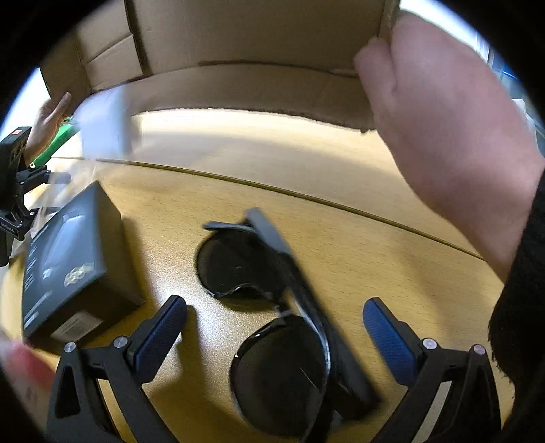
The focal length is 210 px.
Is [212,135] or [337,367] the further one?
[212,135]

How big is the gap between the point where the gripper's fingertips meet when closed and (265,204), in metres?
0.06

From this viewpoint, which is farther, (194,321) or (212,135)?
(212,135)

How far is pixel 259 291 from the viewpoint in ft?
0.33

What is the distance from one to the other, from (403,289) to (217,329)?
102mm

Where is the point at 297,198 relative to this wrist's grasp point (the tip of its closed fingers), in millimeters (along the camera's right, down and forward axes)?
(14, -61, 8)

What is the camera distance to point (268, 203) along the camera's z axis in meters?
0.14

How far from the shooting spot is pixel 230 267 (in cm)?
10.7

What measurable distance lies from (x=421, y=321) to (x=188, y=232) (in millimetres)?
148

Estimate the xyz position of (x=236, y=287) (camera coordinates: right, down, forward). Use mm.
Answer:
(-18, 25, 101)

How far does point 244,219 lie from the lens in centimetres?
12.7

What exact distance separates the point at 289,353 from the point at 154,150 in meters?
0.22

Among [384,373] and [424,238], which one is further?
[424,238]

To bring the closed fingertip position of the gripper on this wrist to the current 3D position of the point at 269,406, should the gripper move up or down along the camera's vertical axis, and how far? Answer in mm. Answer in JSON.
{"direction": "down", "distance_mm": 35}

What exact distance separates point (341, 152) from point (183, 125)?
0.616ft

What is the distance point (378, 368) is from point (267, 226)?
0.326 feet

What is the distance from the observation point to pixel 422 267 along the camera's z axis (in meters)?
0.10

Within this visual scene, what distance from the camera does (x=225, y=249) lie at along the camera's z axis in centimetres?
11.3

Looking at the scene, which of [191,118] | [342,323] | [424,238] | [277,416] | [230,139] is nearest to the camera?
[277,416]

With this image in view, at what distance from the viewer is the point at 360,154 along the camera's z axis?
17.4 cm

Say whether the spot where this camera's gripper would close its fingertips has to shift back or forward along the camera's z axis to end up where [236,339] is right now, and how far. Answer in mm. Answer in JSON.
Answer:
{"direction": "back", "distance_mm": 34}

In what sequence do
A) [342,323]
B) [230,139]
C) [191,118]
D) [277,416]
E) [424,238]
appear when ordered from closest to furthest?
[277,416] < [342,323] < [424,238] < [230,139] < [191,118]

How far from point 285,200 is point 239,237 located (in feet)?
0.14

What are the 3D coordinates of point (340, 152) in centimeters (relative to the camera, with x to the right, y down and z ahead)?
(6.1, -7.7, 17.4)

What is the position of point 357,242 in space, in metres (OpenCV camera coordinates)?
(0.049, 0.003, 0.116)

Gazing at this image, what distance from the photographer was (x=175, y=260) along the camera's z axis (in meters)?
0.12

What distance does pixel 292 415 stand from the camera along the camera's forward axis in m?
0.06
